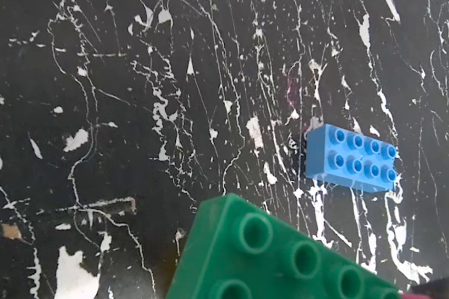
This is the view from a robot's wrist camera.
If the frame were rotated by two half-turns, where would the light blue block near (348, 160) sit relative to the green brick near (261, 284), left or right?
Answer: Right.
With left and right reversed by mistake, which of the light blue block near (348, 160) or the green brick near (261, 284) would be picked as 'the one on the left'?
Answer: The light blue block.
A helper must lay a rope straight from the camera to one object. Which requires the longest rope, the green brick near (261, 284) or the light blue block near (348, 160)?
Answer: The light blue block.
